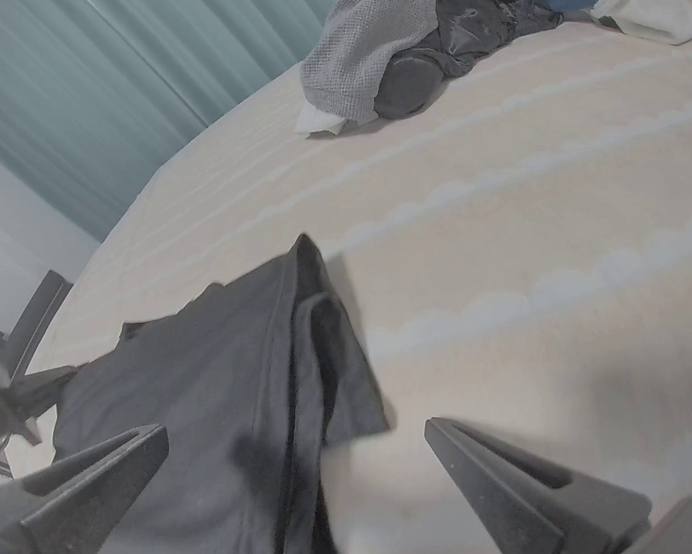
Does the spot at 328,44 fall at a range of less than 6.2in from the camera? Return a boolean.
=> false
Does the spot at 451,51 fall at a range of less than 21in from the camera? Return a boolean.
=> true
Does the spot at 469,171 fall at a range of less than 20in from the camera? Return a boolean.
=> true
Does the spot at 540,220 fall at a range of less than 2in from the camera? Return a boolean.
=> false
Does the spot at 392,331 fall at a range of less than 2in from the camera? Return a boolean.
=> false
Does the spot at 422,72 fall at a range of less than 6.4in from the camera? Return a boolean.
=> false
